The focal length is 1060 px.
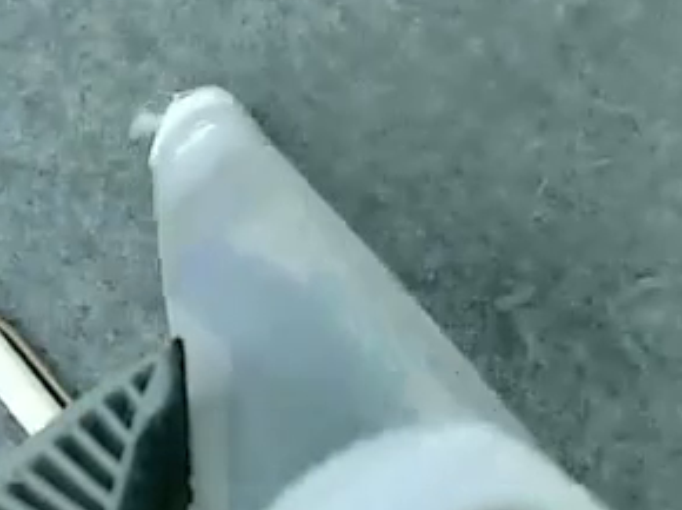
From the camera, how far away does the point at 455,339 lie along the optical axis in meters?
0.299

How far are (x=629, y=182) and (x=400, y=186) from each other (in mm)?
70

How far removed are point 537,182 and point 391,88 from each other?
51 mm

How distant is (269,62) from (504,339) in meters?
0.104

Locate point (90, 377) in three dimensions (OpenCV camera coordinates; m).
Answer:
(-0.066, 0.032, 0.276)

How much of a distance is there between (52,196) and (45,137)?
16 mm

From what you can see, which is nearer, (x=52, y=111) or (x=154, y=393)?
(x=154, y=393)

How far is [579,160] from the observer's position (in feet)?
1.039

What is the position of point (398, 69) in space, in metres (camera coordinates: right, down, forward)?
(0.017, -0.054, 0.311)

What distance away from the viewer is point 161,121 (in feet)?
0.947

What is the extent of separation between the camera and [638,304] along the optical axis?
311 millimetres

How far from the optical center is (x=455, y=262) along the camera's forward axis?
30.3 cm

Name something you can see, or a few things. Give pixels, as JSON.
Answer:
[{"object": "clear pouch", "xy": [264, 285]}]

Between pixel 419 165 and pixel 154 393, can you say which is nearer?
pixel 154 393

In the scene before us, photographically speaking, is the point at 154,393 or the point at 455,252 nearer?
the point at 154,393

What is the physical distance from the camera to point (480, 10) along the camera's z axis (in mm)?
319

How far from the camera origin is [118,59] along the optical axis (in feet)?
0.964

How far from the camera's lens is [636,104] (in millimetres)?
324
